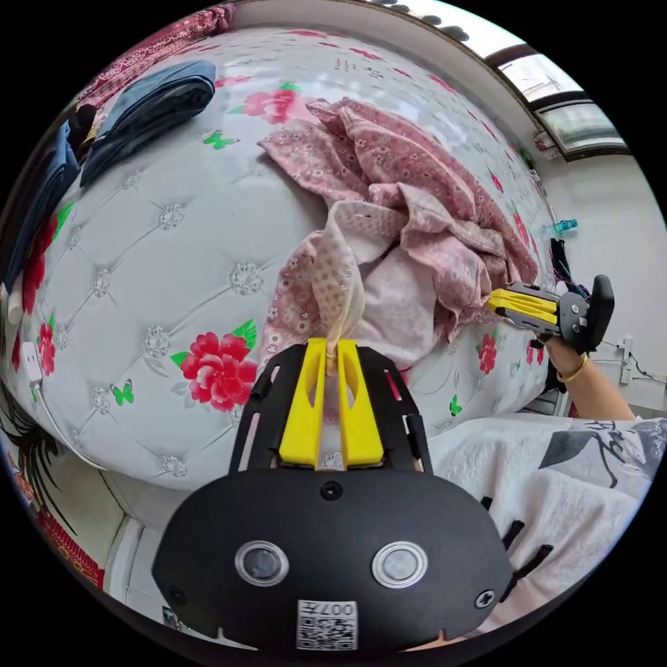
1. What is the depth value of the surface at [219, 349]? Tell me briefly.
It's 157 millimeters away.
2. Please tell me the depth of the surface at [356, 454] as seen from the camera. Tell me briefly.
I'd estimate 61 millimeters.
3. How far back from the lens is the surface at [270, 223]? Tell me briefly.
I'd say 165 millimeters.
